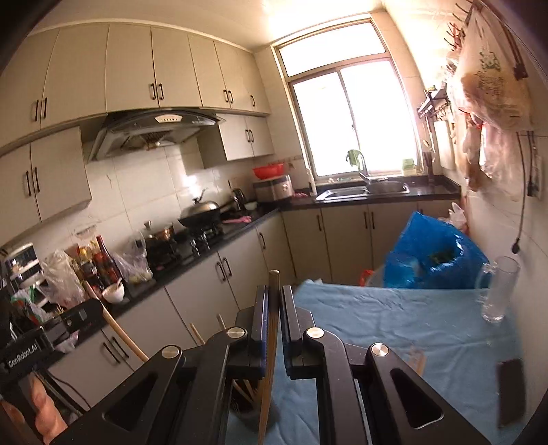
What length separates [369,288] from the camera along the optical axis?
0.59 metres

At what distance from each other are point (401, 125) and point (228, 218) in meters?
1.81

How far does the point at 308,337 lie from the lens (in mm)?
77

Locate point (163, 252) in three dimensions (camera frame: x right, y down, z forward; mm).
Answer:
(-624, 95, 1117)

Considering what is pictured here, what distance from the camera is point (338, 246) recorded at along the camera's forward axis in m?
1.61

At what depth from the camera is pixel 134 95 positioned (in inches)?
32.48

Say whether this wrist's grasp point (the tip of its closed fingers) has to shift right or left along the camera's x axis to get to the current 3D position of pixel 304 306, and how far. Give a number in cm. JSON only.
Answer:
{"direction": "right", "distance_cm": 10.1}

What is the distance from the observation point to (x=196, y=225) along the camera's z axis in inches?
53.61

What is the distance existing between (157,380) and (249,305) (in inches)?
56.84

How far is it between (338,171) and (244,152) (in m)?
0.96

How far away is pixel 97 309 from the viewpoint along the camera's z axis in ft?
0.42

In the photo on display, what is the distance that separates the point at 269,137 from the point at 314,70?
0.92 meters

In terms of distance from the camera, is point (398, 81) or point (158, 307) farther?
point (398, 81)

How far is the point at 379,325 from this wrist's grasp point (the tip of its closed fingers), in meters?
0.46

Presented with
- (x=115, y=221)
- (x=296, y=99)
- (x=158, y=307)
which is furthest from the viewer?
(x=296, y=99)

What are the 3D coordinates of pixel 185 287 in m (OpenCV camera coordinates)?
(-0.436, 0.260, 0.999)

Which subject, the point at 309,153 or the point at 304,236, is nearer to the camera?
the point at 304,236

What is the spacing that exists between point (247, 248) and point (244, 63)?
1.87m

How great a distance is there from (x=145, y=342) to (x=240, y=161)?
1.86m

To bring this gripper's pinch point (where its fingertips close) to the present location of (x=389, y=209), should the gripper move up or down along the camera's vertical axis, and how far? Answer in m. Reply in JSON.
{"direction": "up", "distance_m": 0.223}

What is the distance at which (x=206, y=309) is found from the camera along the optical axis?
3.638 ft

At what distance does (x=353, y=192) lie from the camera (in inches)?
62.48

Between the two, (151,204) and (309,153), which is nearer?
(151,204)

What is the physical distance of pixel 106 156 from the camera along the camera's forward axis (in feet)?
3.33

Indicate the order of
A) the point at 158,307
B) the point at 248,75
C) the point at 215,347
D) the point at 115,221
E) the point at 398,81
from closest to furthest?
the point at 215,347, the point at 158,307, the point at 115,221, the point at 398,81, the point at 248,75

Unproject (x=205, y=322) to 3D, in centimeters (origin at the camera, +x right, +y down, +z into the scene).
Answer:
(-37.0, 49.1, 109.5)

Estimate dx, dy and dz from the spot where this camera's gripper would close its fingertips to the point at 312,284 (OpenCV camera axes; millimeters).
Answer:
(143, 129, 568)
